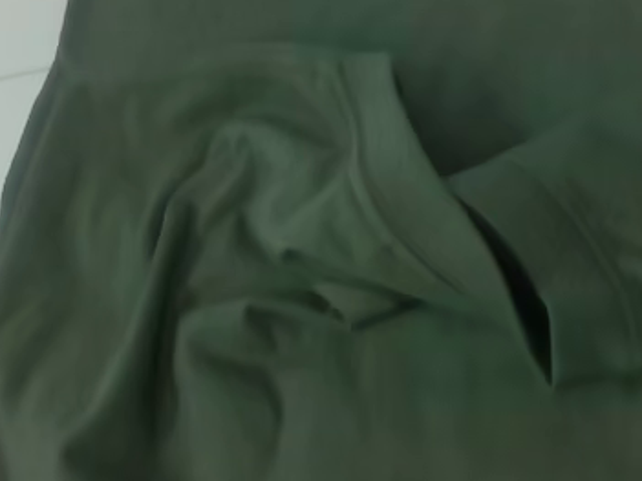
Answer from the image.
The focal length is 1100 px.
The camera's distance to the spot at (604,341) comes out to 319 millimetres.
The sleeve near (531,267) lies at roughly 331 millimetres from the camera.
The estimated depth of the spot at (556,236) from the camera is 333 millimetres.
The estimated depth of the spot at (92,238) from the camera is 528 millimetres.
Along the camera's viewing axis, the spot at (417,119) is 432 millimetres out.
The camera sees the spot at (216,408) at a depth of 431 millimetres.
The estimated depth of the spot at (472,350) from the camera is 370 millimetres.
Seen from the camera, the spot at (498,187) lies at a depth of 345 millimetres.
